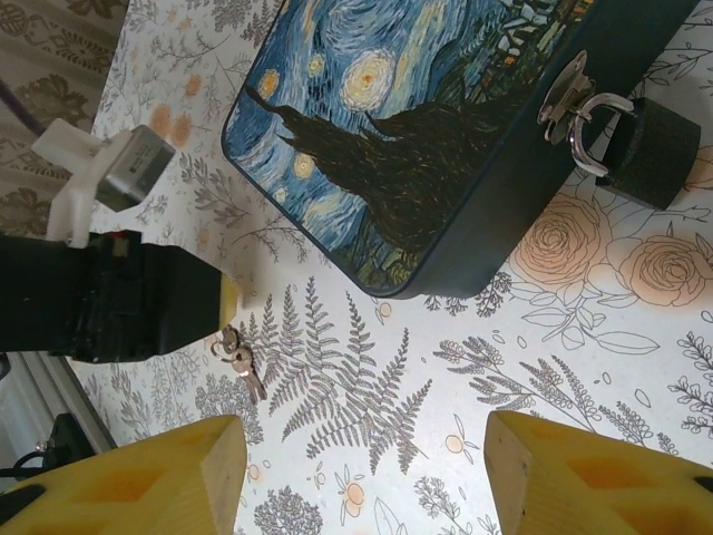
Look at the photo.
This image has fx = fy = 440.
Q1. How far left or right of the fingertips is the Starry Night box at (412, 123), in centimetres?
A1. right by 1.7cm

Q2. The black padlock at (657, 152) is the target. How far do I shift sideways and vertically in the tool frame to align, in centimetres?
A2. right by 10.2cm, up by 4.5cm

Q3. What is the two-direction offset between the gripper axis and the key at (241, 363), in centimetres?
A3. left by 8.0cm, down by 11.2cm

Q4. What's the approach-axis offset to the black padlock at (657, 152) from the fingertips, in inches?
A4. 3.2in

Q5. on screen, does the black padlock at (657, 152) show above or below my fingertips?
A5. above

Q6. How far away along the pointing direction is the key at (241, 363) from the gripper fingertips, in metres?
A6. 0.170m

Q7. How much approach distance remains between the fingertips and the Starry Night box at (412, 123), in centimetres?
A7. 8.2cm

